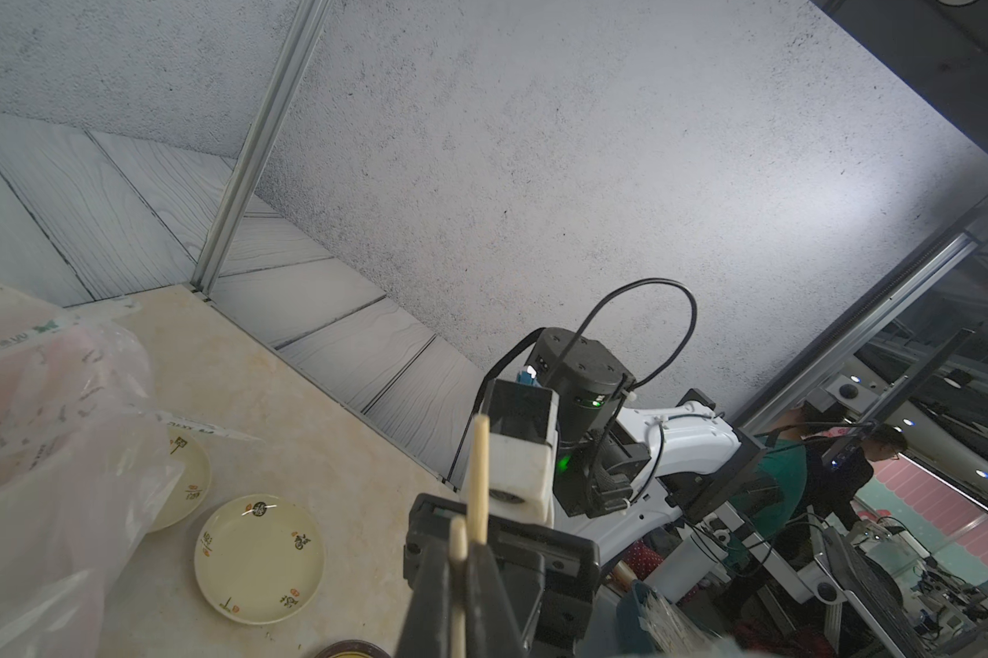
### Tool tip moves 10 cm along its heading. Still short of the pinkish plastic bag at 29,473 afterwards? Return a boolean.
False

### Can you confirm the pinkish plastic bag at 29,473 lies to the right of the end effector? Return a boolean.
False

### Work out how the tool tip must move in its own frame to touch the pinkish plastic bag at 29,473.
Left 20.7 cm, down 5.7 cm and forward 8.0 cm

